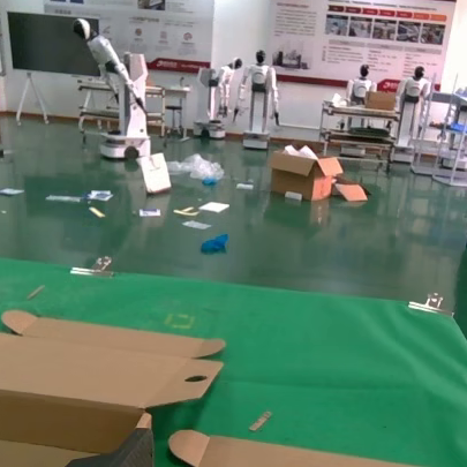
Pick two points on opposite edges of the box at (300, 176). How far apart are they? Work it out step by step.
Real size: about 60.5 cm
Endpoints: (271, 173), (332, 180)
Size in the image = sqrt((332 - 271)^2 + (180 - 173)^2) = 61 px
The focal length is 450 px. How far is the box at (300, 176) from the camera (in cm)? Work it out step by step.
Distance from the camera = focal length * real size / size in the image = 450 * 60.5 / 61 = 446.3 cm
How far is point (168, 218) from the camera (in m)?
3.507
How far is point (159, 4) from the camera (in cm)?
605.2
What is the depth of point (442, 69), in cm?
585.1
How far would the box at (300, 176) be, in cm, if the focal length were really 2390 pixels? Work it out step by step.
Distance from the camera = focal length * real size / size in the image = 2390 * 60.5 / 61 = 2370.4 cm
